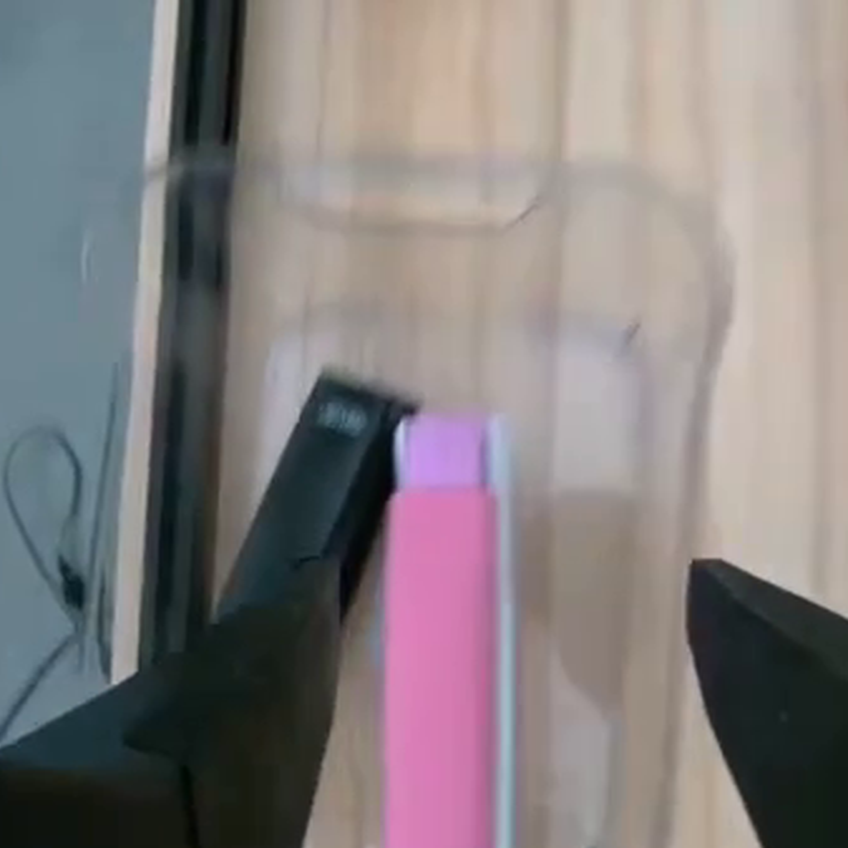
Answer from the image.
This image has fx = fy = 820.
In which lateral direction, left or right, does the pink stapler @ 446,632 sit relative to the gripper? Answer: left
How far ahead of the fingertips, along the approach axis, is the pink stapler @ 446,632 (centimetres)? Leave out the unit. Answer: 10.4
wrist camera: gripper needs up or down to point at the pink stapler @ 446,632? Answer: down
